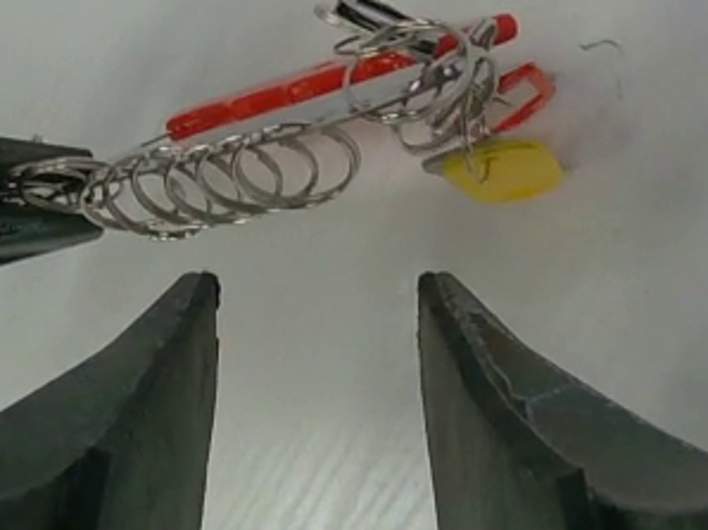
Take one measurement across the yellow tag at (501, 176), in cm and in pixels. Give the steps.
Actual size ≈ 1.4 cm
Edges: (501, 141), (501, 200)
Size in the image = 200 - 141 = 59 px
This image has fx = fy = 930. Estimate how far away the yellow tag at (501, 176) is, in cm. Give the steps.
Depth = focal length · actual size / size in the image = 930 · 1.4 / 59 = 22.1 cm
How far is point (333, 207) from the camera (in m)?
0.26
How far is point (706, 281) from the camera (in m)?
0.21
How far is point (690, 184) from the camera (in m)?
0.22
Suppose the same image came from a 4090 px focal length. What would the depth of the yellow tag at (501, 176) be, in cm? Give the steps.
Depth = focal length · actual size / size in the image = 4090 · 1.4 / 59 = 97.1 cm
